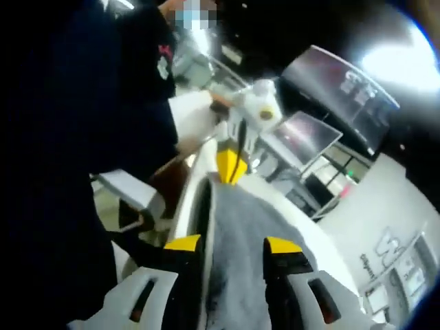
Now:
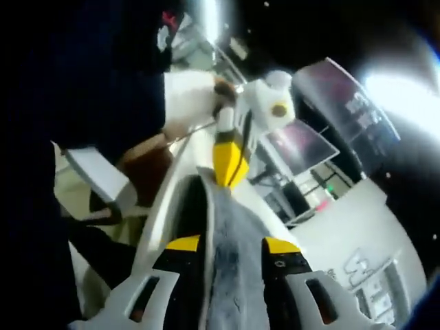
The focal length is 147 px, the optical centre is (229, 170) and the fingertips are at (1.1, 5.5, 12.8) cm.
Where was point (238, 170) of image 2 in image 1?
[236, 171]
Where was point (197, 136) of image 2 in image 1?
[208, 145]
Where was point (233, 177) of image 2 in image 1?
[232, 177]
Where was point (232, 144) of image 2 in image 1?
[228, 151]
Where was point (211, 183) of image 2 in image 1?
[218, 186]
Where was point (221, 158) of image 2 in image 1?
[222, 164]
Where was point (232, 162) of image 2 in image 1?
[229, 166]
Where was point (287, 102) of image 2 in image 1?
[271, 106]
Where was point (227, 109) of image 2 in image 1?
[222, 122]
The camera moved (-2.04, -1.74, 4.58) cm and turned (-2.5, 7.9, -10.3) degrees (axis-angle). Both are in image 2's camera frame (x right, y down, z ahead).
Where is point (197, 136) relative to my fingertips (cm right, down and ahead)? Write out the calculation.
Match in image 1: (208, 145)
Lens distortion: small
With the camera's turn undone = (208, 145) rotated by (2.5, -7.9, 10.3) degrees = (192, 132)
Disparity in x = 192 - 197 = -5 px, too small to triangulate
Depth ≈ 33.0 cm
Right of the camera ≈ -7.4 cm
Down from the camera ≈ -7.9 cm
Offset = (right, down, depth) - fingertips = (-7.4, -7.9, 33.0) - (1.1, 5.5, 12.8) = (-8.5, -13.4, 20.2) cm
Between the fingers? no
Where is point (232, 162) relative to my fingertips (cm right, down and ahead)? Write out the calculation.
Match in image 1: (229, 166)
Lens distortion: too large to triangulate
Depth ≈ 15.3 cm
Right of the camera = (x - centre x) × depth / focal length = (232 - 229) × 15.3 / 147 = 0.3 cm
Down from the camera = (y - centre y) × depth / focal length = (162 - 170) × 15.3 / 147 = -0.8 cm
Offset = (right, down, depth) - fingertips = (0.3, -0.8, 15.3) - (1.1, 5.5, 12.8) = (-0.8, -6.3, 2.5) cm
Between the fingers? no
